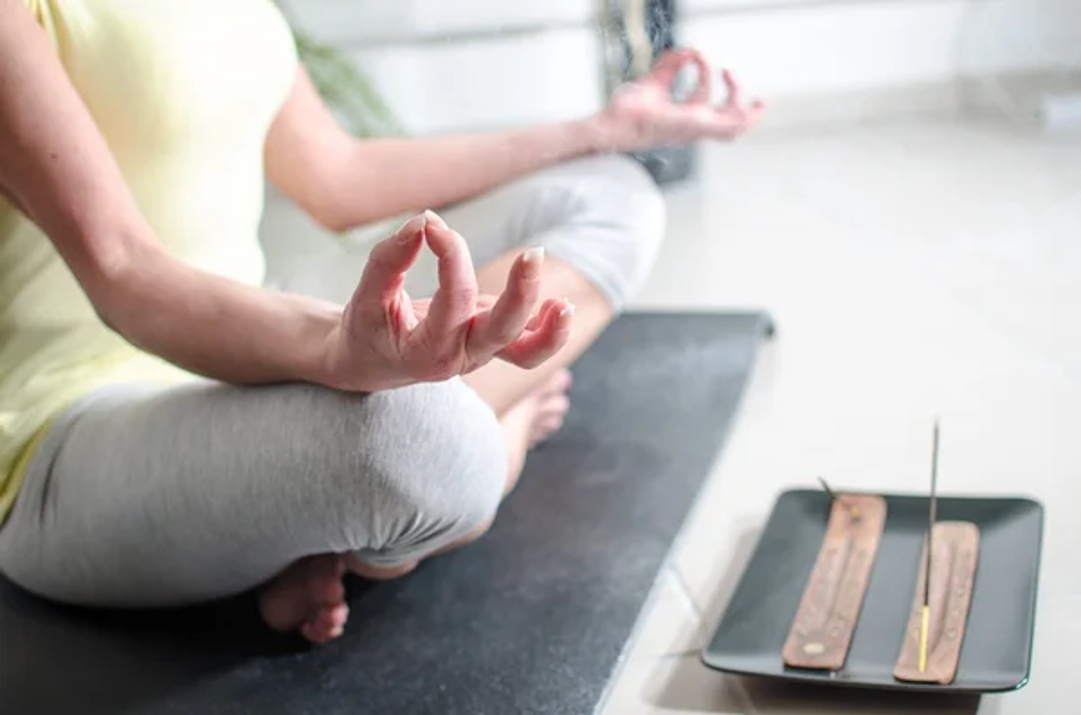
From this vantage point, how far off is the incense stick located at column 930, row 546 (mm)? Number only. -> 1811
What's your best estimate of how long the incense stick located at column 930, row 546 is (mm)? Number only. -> 195
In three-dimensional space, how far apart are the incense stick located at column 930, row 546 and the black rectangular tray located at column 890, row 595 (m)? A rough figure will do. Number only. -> 0.05
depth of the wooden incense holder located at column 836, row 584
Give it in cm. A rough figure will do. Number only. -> 182
